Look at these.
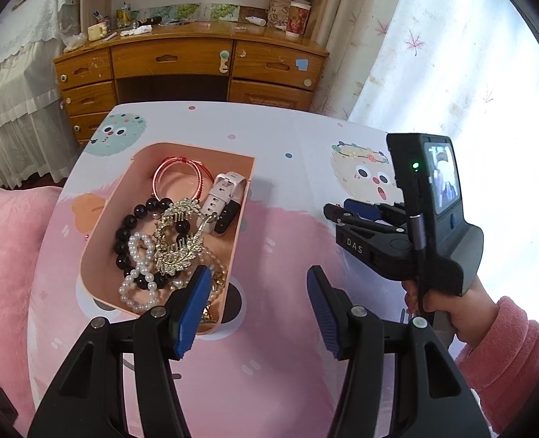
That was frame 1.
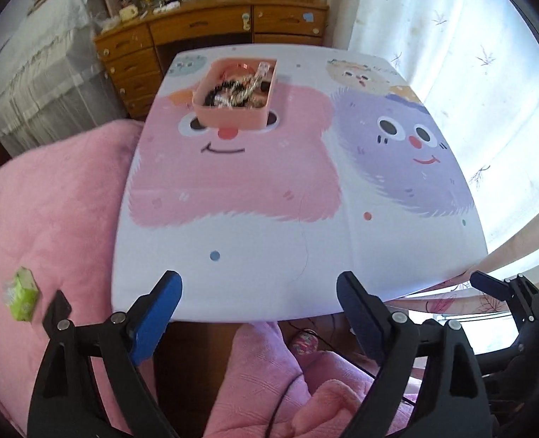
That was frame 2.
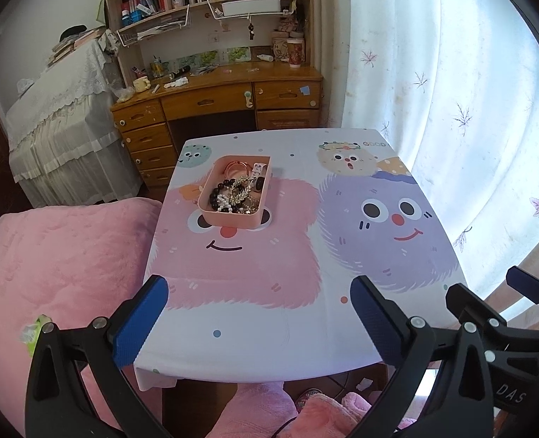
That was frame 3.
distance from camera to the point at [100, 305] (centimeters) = 43.6
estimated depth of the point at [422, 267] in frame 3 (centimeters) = 35.0
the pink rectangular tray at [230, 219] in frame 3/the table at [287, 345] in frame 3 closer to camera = table
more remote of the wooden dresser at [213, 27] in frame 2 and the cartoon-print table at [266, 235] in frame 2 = wooden dresser
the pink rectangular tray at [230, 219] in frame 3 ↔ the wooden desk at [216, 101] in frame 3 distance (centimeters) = 82.2
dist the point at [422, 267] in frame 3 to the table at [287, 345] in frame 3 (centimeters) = 30.0
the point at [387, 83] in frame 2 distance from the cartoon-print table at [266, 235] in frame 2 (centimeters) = 50.3
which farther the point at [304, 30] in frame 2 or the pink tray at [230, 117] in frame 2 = point at [304, 30] in frame 2
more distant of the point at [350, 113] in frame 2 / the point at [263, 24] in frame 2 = point at [263, 24] in frame 2
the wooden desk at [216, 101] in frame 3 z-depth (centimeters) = 95.6
